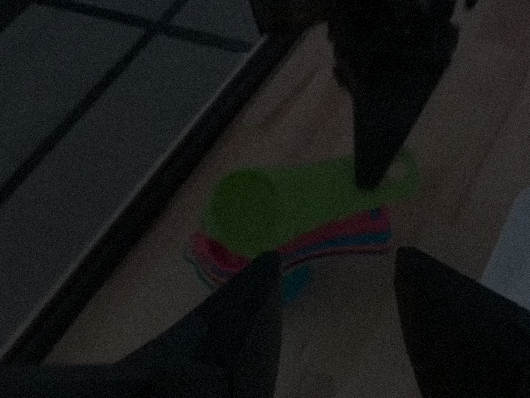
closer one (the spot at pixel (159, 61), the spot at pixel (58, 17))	the spot at pixel (159, 61)
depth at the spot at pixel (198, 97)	191 cm
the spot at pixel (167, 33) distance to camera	225 cm
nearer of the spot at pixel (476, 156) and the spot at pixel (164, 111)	the spot at pixel (476, 156)
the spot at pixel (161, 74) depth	207 cm
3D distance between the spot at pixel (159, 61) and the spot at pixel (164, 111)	35 cm
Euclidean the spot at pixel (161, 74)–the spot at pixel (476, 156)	182 cm
